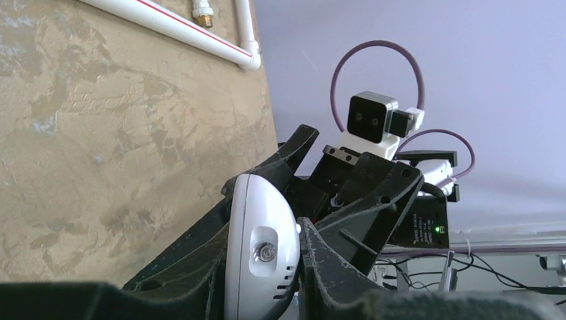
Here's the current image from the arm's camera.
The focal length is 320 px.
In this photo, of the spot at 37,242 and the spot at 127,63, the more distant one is the spot at 127,63.
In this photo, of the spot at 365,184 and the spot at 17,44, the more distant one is the spot at 365,184.
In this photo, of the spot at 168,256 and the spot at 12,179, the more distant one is the spot at 168,256.
